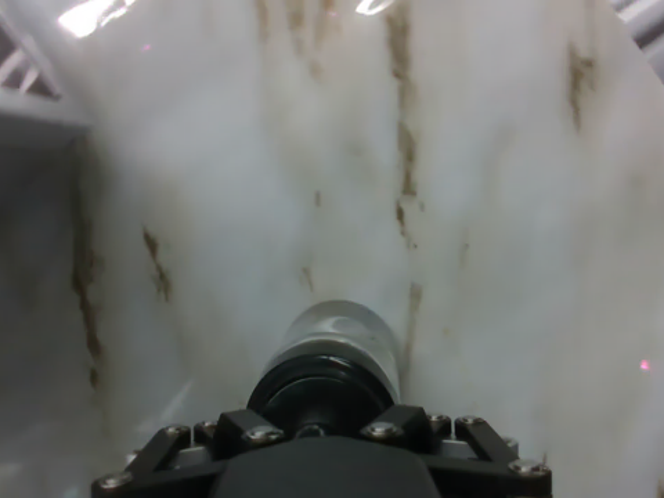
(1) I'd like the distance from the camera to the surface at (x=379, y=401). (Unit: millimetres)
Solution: around 249 mm
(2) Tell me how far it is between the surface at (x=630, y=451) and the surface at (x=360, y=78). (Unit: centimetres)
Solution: around 25.5 cm
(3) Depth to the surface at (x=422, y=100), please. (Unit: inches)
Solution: around 13.3 in
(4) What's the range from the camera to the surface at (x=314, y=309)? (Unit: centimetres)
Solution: around 35.2 cm
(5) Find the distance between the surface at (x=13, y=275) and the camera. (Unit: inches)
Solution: around 14.6 in
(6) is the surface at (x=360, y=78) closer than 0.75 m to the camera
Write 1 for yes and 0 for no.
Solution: 1
